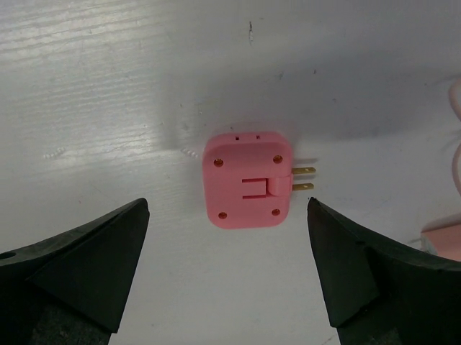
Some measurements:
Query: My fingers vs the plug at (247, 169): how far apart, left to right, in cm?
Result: Best guess: 1.2 cm right.
